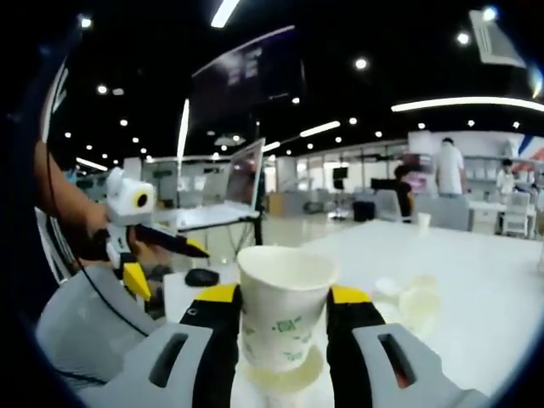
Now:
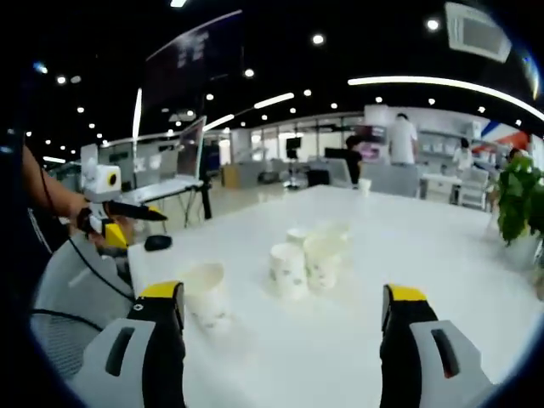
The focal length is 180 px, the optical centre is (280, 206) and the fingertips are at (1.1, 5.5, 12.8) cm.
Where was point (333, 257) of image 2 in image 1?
[428, 317]
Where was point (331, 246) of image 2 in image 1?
[426, 304]
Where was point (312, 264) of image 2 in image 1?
[408, 326]
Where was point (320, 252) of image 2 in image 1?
[415, 310]
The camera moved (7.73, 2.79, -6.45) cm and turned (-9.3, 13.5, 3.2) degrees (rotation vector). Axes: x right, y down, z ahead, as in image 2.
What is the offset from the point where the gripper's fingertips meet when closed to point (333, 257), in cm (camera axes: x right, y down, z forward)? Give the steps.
In image 1: (428, 317)
Lens distortion: too large to triangulate
Estimated depth: about 26.6 cm
Right of the camera: about 8.3 cm
Down from the camera: about 7.9 cm
Offset = (right, down, depth) - fingertips = (8.3, 7.9, 26.6) - (1.1, 5.5, 12.8) = (7.2, 2.4, 13.8) cm
Would the fingertips close on that exact spot? no
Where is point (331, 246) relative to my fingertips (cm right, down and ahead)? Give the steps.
In image 1: (426, 304)
Lens distortion: too large to triangulate
Estimated depth: about 28.6 cm
Right of the camera: about 8.5 cm
Down from the camera: about 6.6 cm
Offset = (right, down, depth) - fingertips = (8.5, 6.6, 28.6) - (1.1, 5.5, 12.8) = (7.4, 1.1, 15.8) cm
Would the fingertips close on that exact spot? no
